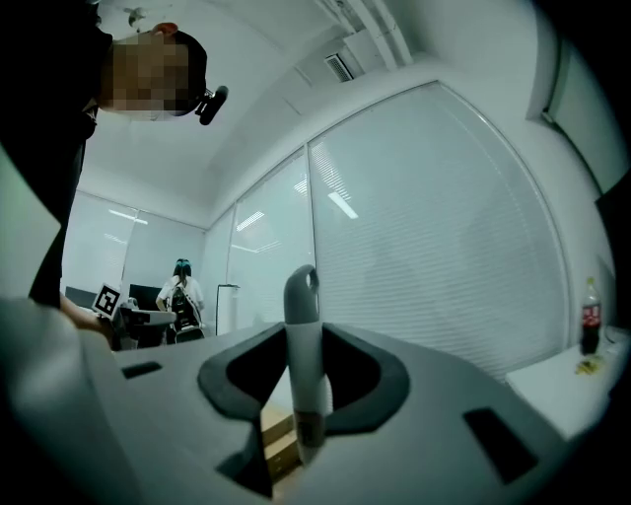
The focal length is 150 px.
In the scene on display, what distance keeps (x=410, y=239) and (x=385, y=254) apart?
12.3 centimetres

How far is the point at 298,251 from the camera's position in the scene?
89.0 cm

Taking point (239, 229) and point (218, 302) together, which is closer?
point (218, 302)

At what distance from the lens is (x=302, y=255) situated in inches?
34.03

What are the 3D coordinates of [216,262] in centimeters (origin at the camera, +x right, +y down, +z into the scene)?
(-119.1, 13.6, 166.4)

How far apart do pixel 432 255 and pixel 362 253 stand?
289mm

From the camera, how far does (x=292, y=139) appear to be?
1194 mm

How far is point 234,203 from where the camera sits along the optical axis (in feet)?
5.467

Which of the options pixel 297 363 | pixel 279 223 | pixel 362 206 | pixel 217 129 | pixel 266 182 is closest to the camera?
pixel 297 363

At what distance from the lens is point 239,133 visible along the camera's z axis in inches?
68.89

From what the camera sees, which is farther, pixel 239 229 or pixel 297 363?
pixel 239 229

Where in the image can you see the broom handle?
(301,296)

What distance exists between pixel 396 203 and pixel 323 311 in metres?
0.612

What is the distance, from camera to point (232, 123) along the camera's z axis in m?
1.603

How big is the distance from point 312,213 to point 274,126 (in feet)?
4.995

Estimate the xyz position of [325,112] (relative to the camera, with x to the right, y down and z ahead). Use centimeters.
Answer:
(11.4, -118.6, 99.9)

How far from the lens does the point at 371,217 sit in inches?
25.82

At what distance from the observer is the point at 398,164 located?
60.2 cm
